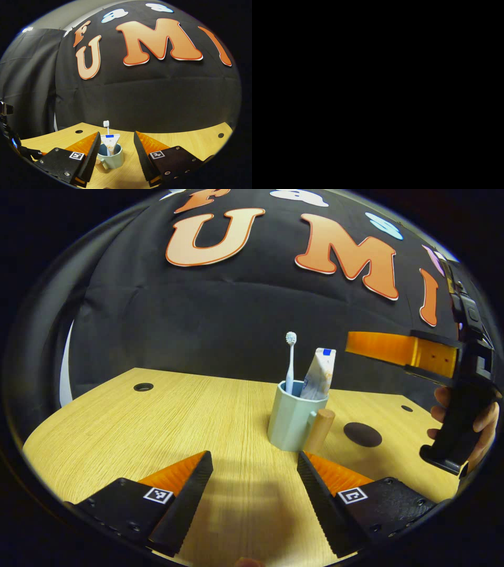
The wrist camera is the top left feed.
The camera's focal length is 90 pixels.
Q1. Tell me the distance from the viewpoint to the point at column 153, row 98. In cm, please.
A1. Approx. 33.2 cm.

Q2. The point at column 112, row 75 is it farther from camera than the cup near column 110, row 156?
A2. Yes.

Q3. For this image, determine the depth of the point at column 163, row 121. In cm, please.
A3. Approx. 33.2 cm.

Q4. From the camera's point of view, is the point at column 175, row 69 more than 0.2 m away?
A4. Yes.

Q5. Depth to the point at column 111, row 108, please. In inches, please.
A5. Approx. 17.1 in.

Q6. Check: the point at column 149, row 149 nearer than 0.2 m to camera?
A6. Yes.

